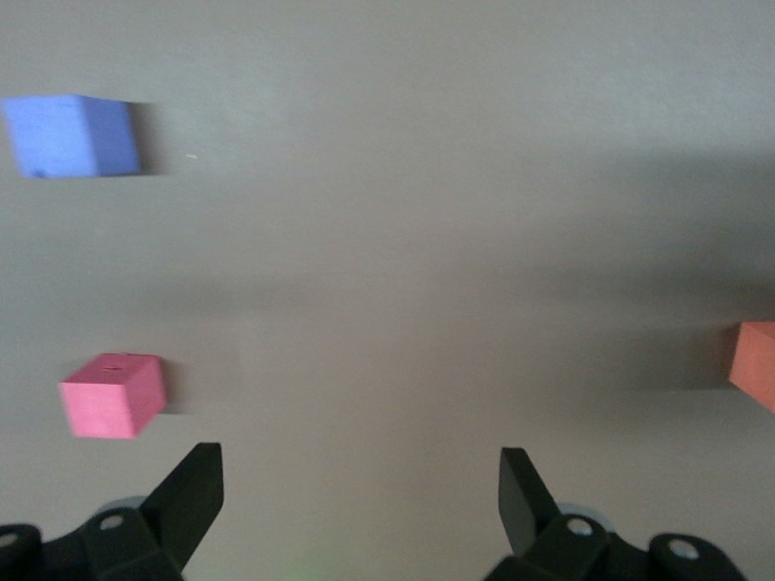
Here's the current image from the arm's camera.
Is my hand nearer to the orange block or to the pinkish-red cube @ [112, 398]? -> The pinkish-red cube
Is the purple-blue cube @ [65, 136] left or right of the gripper, and by how much? No need to be exact. -> Left: 9 inches
How far forward must the end effector still travel before its fingertips draw level with the purple-blue cube @ [65, 136]? No need to be exact. -> 8 inches
